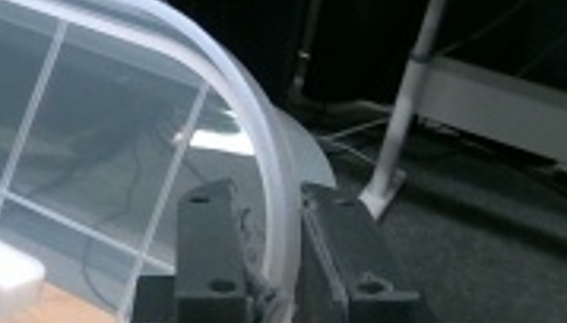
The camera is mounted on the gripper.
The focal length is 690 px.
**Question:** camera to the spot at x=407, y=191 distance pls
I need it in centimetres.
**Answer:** around 176.8 cm

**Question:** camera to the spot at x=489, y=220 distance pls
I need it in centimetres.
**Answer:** around 172.3 cm

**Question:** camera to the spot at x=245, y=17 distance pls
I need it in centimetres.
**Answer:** around 186.7 cm

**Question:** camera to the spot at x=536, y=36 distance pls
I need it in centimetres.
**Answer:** around 164.7 cm

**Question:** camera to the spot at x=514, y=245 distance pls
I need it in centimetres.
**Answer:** around 165.1 cm

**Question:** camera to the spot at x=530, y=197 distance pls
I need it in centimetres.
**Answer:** around 183.7 cm

